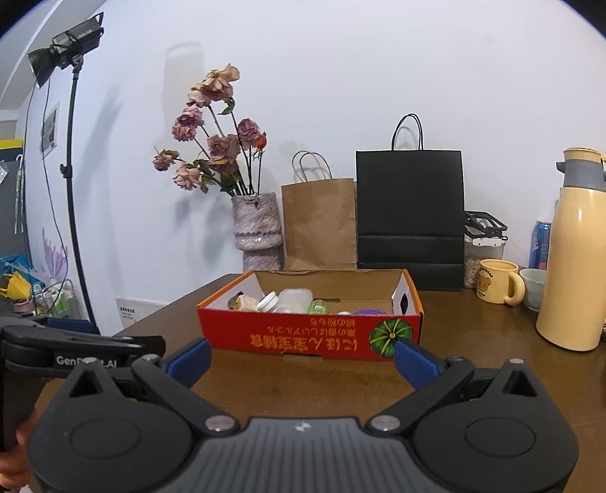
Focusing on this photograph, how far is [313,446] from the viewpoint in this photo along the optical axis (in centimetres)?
4.9

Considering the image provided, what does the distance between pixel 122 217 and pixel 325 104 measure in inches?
38.70

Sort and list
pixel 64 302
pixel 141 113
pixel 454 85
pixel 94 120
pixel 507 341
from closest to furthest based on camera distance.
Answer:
pixel 507 341, pixel 454 85, pixel 141 113, pixel 94 120, pixel 64 302

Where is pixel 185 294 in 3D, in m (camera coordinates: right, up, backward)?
(-0.471, -0.080, -1.044)

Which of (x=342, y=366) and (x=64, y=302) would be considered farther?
(x=64, y=302)

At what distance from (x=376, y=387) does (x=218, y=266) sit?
0.76 metres

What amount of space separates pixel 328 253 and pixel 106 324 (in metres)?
1.40

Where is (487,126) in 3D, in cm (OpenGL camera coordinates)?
(49.3, 39.8, -56.3)

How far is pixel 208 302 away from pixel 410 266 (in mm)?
452

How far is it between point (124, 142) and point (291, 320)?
1.16 m

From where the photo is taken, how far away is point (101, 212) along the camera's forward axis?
110.9 cm

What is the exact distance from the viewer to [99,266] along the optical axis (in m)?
1.22

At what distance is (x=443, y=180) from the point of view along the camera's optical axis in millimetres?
555

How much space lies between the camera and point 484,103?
1.782ft

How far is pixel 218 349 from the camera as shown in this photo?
42.8 centimetres

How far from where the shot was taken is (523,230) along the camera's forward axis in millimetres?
606

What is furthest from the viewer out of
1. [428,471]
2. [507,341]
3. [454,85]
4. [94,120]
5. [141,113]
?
[94,120]

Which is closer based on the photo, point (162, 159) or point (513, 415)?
point (513, 415)

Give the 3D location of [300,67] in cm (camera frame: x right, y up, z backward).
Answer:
(-1.0, 61.2, -67.2)

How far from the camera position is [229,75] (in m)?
0.47

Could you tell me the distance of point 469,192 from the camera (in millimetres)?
637

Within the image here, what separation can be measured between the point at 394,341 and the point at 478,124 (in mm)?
640
